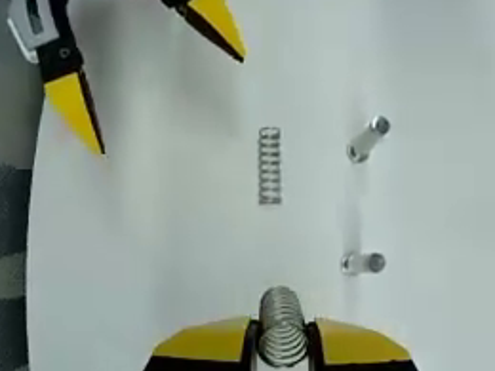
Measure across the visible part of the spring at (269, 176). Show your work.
Actual size ≈ 5.4 cm
Edges: (269, 128), (269, 204)
Size in pixels = 204 - 128 = 76 px
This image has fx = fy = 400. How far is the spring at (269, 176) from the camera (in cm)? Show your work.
Depth = focal length × actual size / size in pixels = 400 × 5.4 / 76 = 28.4 cm
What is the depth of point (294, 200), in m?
0.276
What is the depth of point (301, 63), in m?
0.308
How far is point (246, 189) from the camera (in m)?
0.277
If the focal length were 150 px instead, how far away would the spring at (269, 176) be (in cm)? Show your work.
Depth = focal length × actual size / size in pixels = 150 × 5.4 / 76 = 10.7 cm
